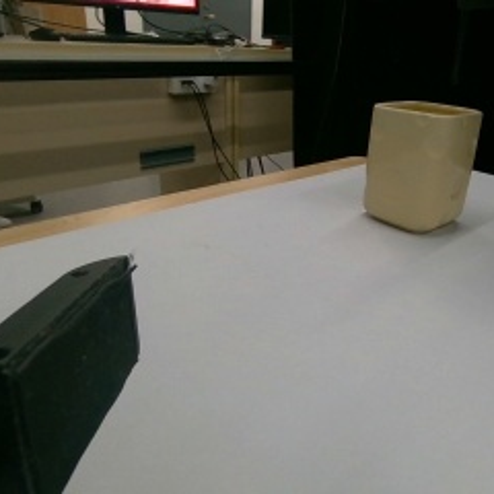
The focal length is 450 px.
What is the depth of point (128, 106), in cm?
140.9
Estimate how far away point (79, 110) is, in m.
1.315
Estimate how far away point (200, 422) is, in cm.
20.6
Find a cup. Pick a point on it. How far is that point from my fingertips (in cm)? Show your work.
Where the fingertips would meet: at (331, 276), depth ≈ 11.4 cm
Cup: at (425, 136), depth ≈ 38.0 cm
Ahead = object depth − fingertip depth = 38.0 − 11.4 = 26.6 cm
Right of the fingertips ≈ 10.3 cm
Down from the fingertips ≈ -10.1 cm
Distance = √(ahead² + right² + down²) = √(26.6² + 10.3² + (-10.1)²) = 30.3 cm
